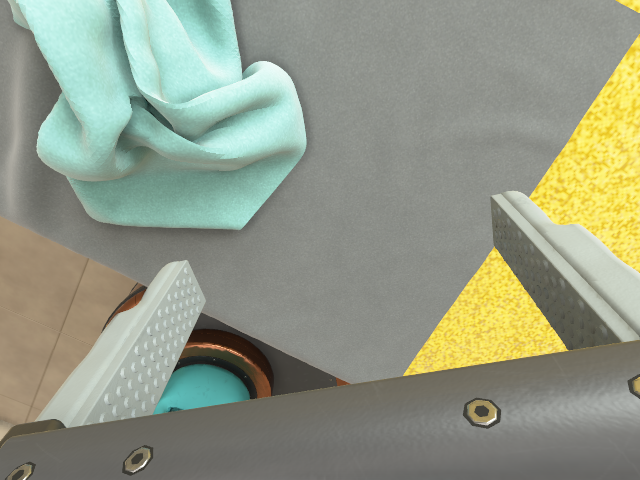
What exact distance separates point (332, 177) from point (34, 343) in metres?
1.57

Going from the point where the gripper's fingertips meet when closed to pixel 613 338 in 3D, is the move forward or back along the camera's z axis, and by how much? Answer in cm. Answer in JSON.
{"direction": "back", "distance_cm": 7.5}

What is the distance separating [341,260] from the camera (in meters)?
0.41

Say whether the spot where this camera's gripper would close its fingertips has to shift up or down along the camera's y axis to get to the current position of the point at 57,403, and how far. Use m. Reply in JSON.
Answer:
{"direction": "down", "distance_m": 0.035}

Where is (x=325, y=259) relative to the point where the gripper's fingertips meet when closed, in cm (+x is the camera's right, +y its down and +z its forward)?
(-0.1, 1.5, 25.6)

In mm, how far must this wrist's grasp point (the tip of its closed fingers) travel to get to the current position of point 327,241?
247

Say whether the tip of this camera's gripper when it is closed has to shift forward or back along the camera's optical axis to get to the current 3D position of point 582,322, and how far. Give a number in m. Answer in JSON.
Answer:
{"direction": "back", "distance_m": 0.063}

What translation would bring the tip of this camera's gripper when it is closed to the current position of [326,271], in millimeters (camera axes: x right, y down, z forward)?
(0, 27, 263)

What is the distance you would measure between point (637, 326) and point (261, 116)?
27.3cm

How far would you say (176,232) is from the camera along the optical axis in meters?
0.40

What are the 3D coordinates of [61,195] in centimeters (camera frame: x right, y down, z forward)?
(-24.3, -4.2, 38.9)

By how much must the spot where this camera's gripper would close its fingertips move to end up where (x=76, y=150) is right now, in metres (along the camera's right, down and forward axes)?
(-0.152, -0.058, 0.095)

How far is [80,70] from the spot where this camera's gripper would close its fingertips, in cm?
17.4

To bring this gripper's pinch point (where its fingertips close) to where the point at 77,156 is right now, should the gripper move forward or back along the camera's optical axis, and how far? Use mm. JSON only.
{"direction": "forward", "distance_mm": 95}

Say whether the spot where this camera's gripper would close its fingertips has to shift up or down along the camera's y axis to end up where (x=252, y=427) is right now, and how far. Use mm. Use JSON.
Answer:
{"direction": "down", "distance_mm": 24}

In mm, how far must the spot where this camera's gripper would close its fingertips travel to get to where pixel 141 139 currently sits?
180

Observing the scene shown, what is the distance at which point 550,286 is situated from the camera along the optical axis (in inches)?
4.07

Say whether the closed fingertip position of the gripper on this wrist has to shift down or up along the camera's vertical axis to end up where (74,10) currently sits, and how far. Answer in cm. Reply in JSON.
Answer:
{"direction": "up", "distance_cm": 12.2}

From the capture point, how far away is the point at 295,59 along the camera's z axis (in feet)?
1.06

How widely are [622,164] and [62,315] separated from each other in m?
1.59
